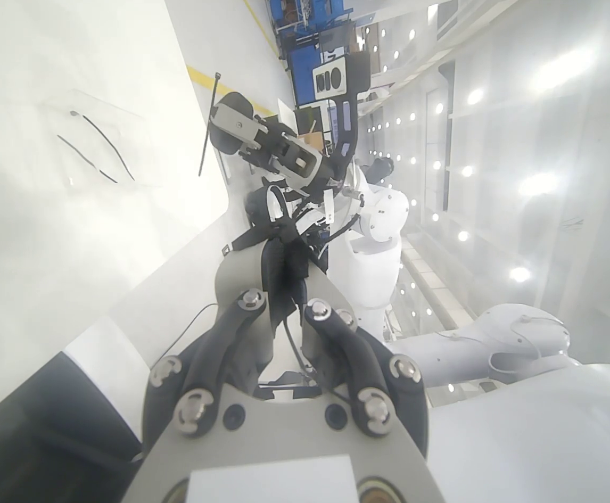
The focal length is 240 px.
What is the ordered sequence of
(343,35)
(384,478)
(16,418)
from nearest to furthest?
1. (384,478)
2. (16,418)
3. (343,35)

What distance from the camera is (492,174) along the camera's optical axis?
16.018 feet

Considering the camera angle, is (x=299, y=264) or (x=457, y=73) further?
(x=457, y=73)

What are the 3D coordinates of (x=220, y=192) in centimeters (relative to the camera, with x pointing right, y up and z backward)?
(-20.8, 14.3, -56.1)

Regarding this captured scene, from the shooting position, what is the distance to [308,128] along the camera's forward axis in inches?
104.00

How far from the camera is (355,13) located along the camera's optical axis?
4603 mm

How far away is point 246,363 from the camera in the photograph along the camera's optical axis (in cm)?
8.5

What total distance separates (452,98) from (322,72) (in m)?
6.856

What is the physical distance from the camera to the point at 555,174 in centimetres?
404.9

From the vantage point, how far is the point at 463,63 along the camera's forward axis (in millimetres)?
5101

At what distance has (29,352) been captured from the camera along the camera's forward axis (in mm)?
190

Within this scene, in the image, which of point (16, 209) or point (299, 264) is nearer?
point (299, 264)

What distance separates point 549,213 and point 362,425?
5858 mm

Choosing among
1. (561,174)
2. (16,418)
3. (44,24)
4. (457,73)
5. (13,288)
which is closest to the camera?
(13,288)

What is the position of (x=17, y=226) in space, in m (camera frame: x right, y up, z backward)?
(-0.251, 0.022, -0.192)

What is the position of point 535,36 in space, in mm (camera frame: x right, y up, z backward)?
(3682, 3443, -3986)

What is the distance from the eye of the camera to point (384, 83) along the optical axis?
615.4cm

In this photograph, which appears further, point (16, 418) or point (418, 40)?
point (418, 40)

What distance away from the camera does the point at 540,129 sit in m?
4.119

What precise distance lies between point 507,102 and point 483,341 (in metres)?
5.971

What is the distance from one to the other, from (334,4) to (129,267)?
20.520 feet

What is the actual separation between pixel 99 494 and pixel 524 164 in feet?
20.123

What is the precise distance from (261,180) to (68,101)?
2782mm
